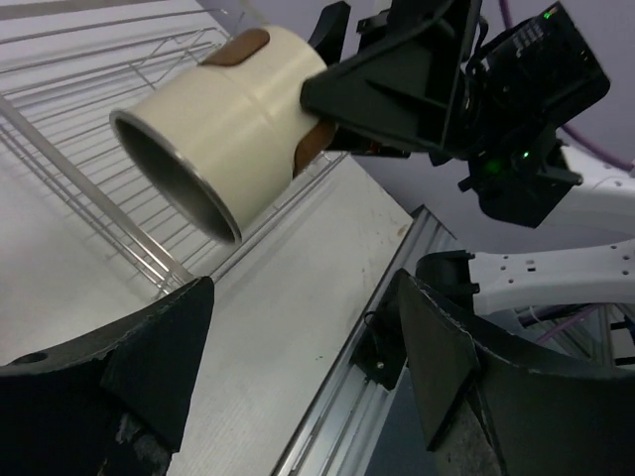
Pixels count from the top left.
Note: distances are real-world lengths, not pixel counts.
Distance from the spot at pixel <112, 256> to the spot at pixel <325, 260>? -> The distance of the spot at pixel <325, 260> from the spot at pixel <112, 256> is about 27.9 centimeters.
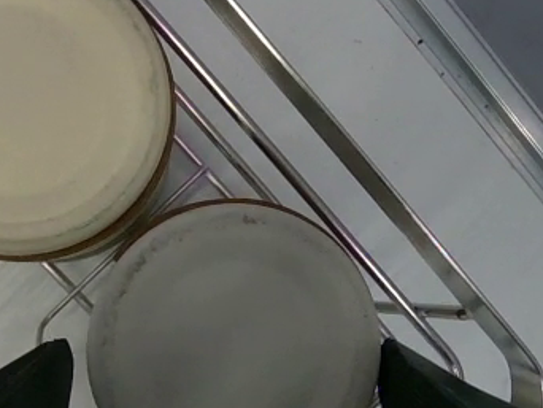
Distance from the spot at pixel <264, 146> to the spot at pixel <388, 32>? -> The distance of the spot at pixel <388, 32> from the spot at pixel <264, 146> is about 6.7 centimeters.
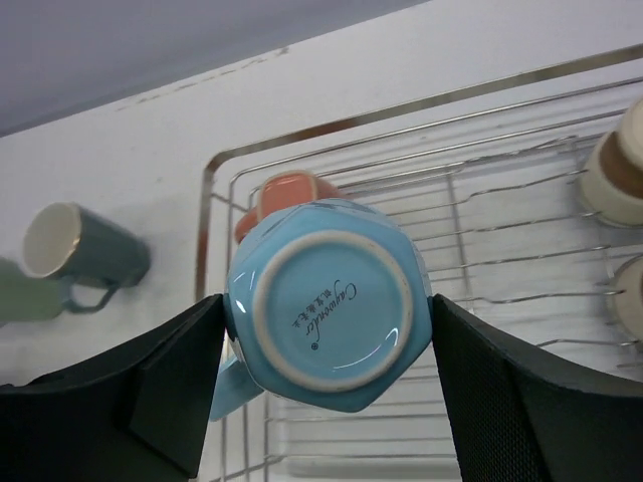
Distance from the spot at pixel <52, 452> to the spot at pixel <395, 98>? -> The distance of the spot at pixel <395, 98> from the spot at pixel <52, 452> is about 45.3 centimeters.
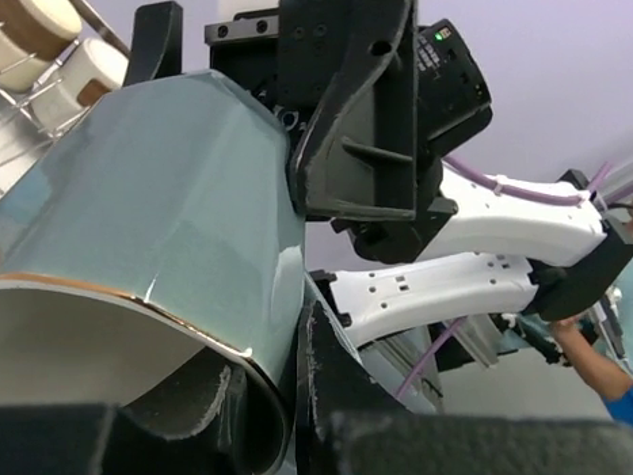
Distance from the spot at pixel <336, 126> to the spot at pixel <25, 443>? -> The distance of the spot at pixel <25, 443> from the spot at pixel <336, 126> is about 15.3 centimeters.
